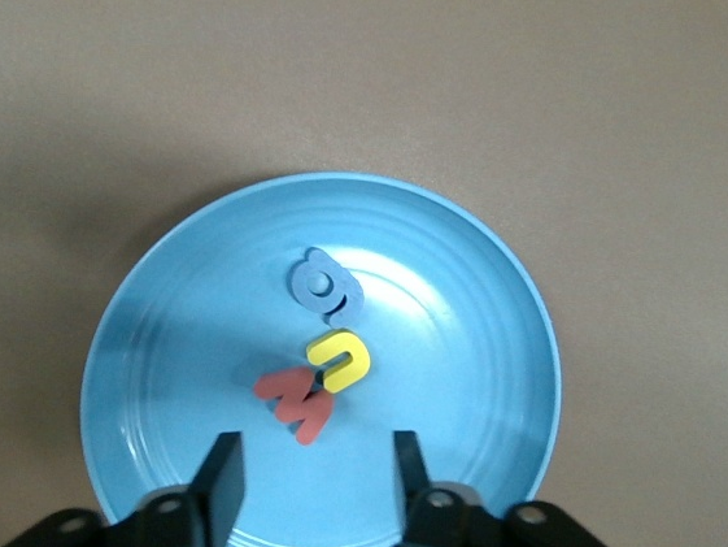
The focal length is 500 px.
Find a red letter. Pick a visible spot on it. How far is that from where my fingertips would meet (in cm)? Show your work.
Where the fingertips would meet: at (317, 454), depth ≈ 16.4 cm
Red letter: at (295, 402), depth ≈ 21.5 cm
Forward = object depth − fingertip depth = 21.5 − 16.4 = 5.1 cm
Right of the fingertips ≈ -1.3 cm
Down from the fingertips ≈ -0.4 cm
Total distance = √(forward² + right² + down²) = √(5.1² + (-1.3)² + (-0.4)²) = 5.3 cm
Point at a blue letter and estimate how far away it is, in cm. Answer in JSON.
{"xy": [326, 286], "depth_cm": 21.5}
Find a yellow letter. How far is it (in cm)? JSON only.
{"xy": [358, 360], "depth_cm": 21.5}
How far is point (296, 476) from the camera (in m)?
0.223
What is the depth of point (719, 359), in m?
0.259
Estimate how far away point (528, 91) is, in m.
0.225
